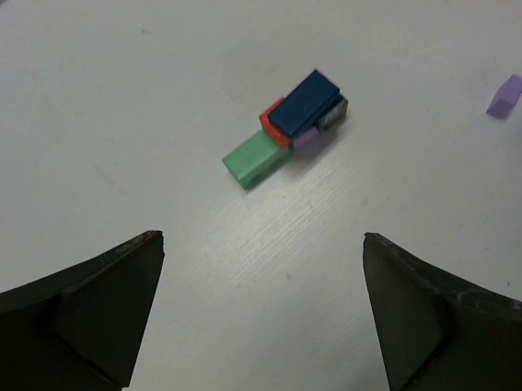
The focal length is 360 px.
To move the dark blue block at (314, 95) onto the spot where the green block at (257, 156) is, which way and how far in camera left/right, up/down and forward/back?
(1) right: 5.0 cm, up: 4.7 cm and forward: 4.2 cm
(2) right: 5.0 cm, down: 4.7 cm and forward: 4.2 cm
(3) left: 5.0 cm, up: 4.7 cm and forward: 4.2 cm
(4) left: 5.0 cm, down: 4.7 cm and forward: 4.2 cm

(4)

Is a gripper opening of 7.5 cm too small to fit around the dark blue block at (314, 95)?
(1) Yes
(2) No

(2)

